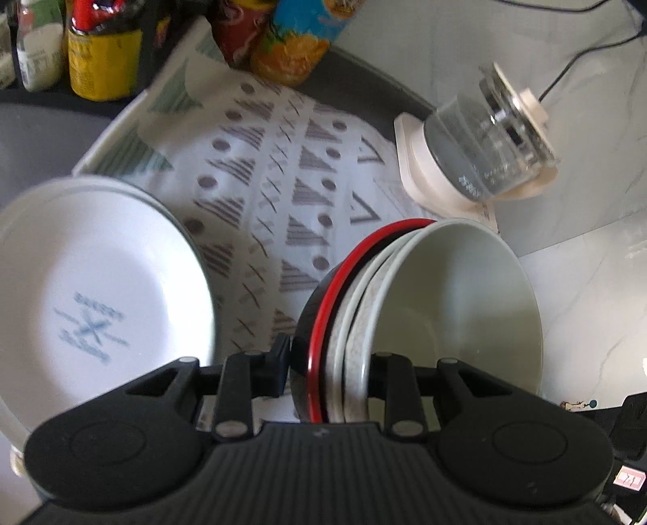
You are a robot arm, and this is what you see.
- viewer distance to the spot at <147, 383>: 7.5 cm
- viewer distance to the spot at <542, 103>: 34.9 cm
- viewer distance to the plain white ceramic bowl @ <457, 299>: 17.9 cm
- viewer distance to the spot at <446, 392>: 7.7 cm
